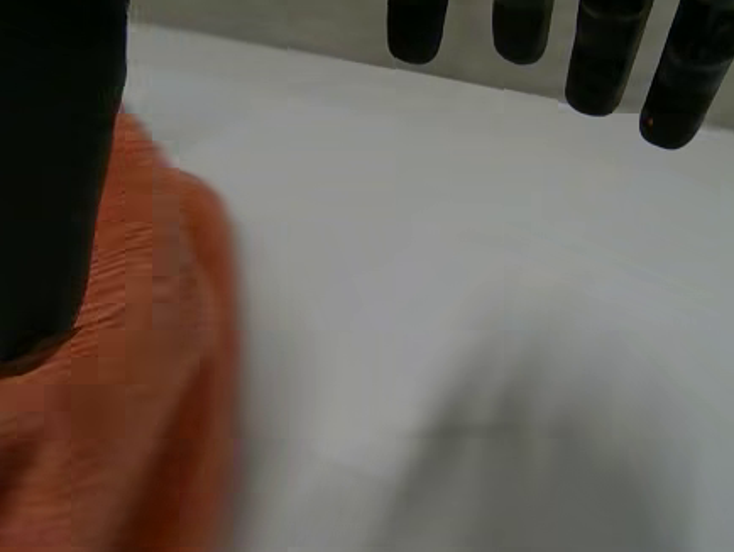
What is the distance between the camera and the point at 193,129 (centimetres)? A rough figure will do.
52 cm
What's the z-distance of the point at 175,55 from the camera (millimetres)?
739 mm
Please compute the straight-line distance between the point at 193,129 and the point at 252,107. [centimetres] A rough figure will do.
8 cm
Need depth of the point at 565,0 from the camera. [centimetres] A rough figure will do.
63 cm
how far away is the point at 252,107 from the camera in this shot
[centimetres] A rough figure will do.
58 cm
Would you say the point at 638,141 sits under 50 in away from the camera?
yes
